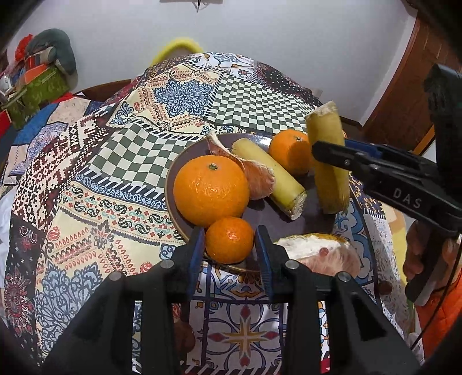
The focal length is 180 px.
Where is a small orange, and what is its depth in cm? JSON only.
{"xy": [229, 239], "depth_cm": 10.9}
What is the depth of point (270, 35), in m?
0.92
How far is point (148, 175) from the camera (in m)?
0.18
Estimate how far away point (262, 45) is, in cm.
98.4
